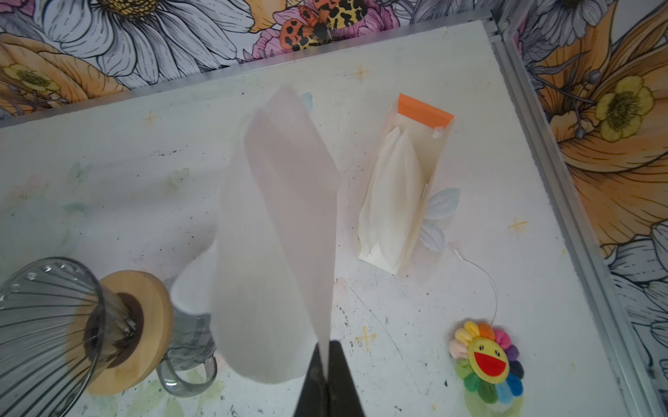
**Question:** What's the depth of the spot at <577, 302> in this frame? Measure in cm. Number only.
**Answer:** 26.4

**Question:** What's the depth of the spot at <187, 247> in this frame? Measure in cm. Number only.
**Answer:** 34.5

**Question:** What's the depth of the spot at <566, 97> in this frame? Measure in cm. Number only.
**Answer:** 33.6

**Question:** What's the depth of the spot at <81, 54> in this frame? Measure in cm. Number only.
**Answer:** 39.9

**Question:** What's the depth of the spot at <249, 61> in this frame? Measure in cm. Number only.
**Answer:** 44.5

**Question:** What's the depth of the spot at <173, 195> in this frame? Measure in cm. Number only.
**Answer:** 37.2

